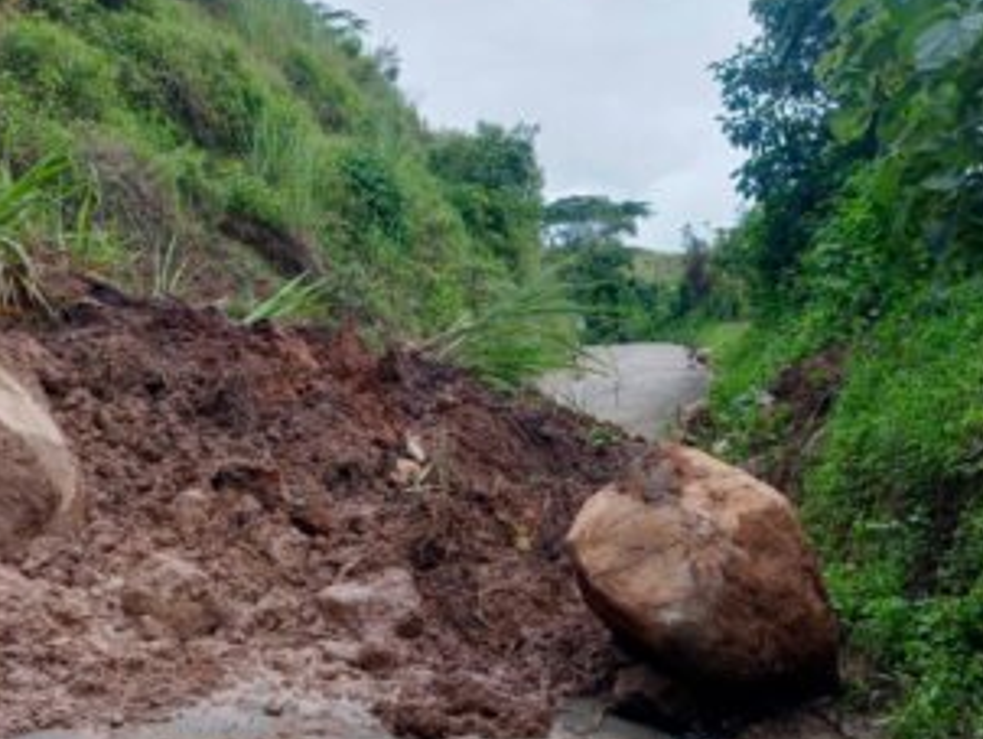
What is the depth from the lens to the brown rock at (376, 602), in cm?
384.7
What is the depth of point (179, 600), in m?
3.56
